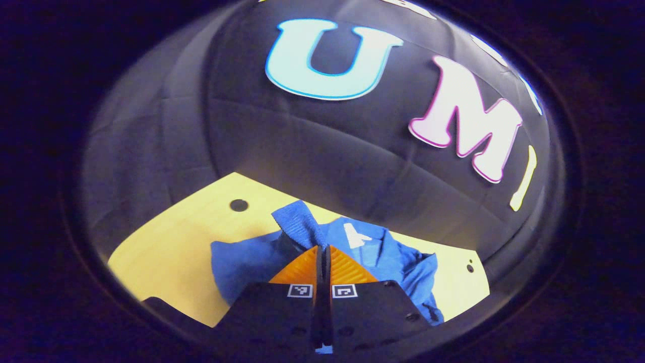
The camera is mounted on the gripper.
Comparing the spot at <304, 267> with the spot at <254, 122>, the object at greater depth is the spot at <254, 122>.
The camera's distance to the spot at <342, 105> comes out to 30.7 cm.
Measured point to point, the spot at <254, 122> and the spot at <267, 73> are 15.6 cm apart.
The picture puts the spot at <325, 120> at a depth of 33.9 cm.
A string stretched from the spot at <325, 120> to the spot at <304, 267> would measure 33.3 cm.
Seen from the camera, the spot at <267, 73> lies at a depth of 29.0 cm.
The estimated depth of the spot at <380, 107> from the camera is 29.2 cm.
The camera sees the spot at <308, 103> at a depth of 32.4 cm.
